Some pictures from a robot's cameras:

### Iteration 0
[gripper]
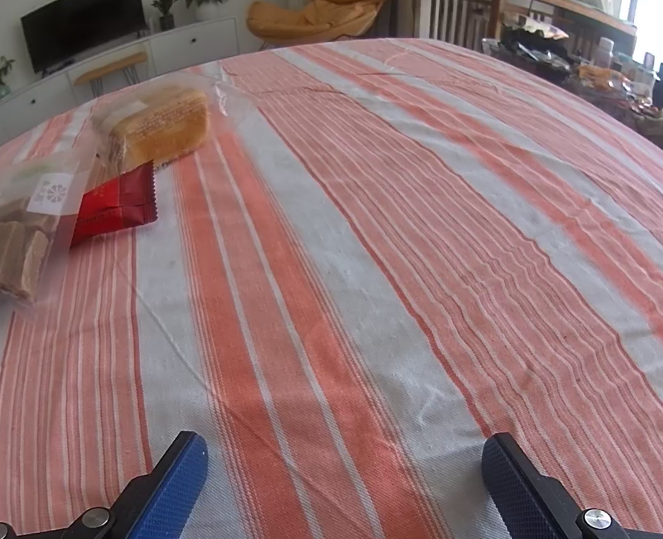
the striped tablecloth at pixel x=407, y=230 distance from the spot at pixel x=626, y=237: 14.2 centimeters
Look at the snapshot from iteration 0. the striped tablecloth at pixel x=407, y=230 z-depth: 18.7 centimeters

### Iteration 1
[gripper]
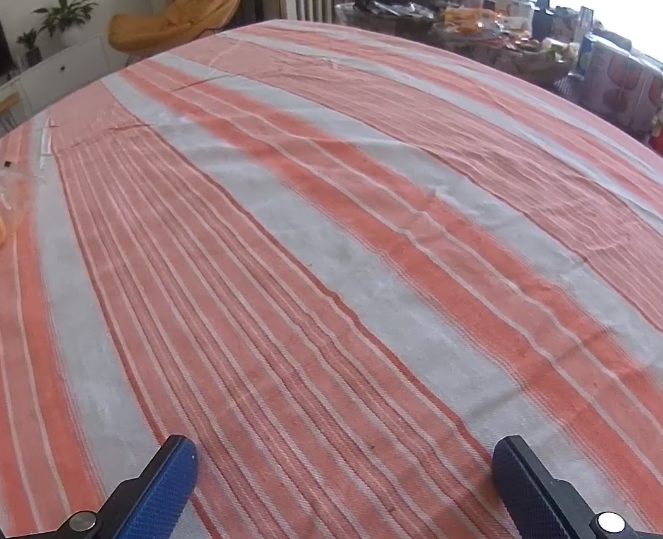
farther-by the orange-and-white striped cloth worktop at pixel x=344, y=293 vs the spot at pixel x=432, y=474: 4.8 centimeters
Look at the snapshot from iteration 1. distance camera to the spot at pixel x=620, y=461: 9.5 centimeters
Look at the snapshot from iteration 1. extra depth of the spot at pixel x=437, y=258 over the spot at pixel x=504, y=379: 4.0 centimeters

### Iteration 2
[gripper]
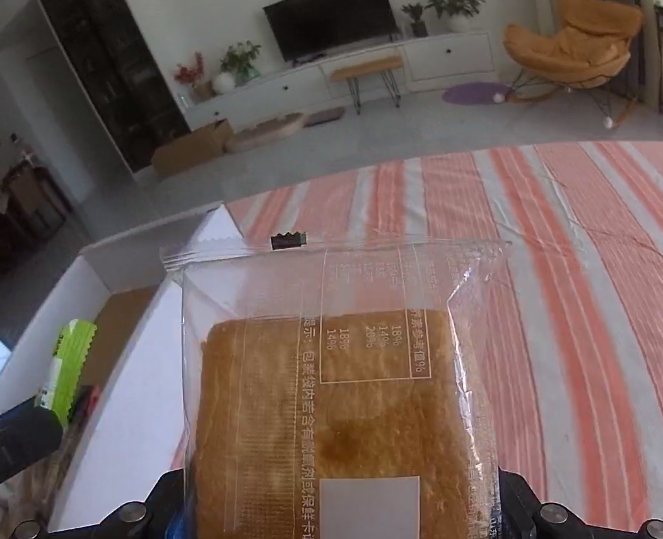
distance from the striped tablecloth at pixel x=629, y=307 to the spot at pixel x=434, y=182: 29.7 centimeters
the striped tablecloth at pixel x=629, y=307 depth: 26.1 centimeters
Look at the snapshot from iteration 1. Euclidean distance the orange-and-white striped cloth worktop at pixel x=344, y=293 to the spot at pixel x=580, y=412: 9.9 centimeters
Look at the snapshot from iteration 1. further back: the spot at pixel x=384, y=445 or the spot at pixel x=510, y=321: the spot at pixel x=510, y=321
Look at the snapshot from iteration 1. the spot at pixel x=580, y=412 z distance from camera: 11.0 centimeters
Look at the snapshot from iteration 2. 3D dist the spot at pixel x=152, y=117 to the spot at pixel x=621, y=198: 339.5 centimeters
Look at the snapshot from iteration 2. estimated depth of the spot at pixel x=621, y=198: 36.8 centimeters
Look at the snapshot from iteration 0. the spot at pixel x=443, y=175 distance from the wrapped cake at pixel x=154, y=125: 18.8 centimeters
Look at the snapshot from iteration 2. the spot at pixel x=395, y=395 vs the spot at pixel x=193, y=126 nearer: the spot at pixel x=395, y=395
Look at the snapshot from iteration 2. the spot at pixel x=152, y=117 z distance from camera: 291.8 centimeters
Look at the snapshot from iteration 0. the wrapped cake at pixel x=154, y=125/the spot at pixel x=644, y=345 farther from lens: the wrapped cake at pixel x=154, y=125
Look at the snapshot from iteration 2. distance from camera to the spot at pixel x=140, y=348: 26.4 centimeters
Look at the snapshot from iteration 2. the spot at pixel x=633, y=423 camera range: 19.1 centimeters
